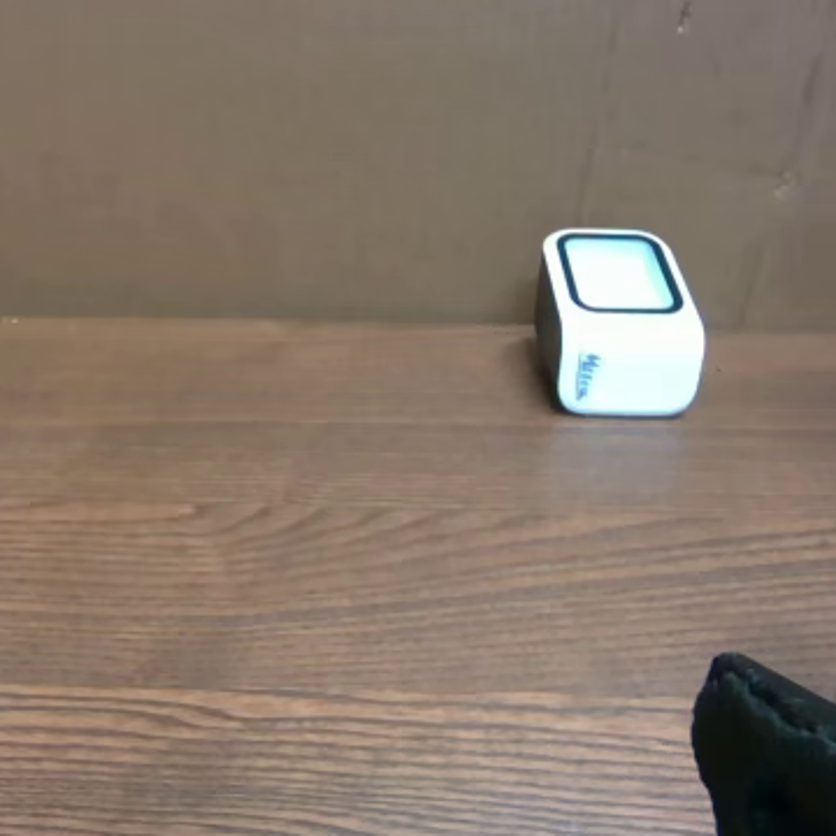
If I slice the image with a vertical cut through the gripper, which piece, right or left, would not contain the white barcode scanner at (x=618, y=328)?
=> left
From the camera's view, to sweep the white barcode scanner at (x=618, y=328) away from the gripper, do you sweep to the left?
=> no
